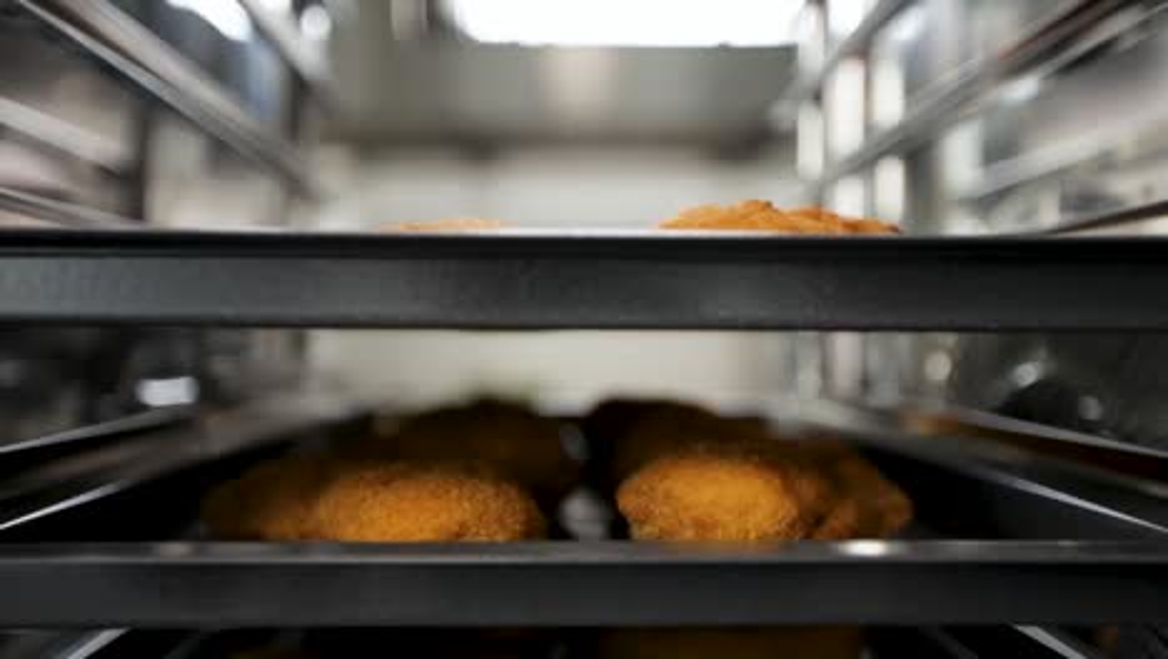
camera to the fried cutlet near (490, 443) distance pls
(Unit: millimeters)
Roughly 742 mm from the viewpoint.

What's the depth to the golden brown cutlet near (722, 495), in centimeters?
I'd say 60.1 cm.

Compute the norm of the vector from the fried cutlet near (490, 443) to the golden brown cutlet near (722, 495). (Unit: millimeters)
Best guess: 171 mm.

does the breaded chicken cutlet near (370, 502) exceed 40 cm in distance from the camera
yes

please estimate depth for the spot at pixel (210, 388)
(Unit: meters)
It's roughly 0.928 m from the lens.

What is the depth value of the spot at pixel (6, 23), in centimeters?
61.9 cm or so.

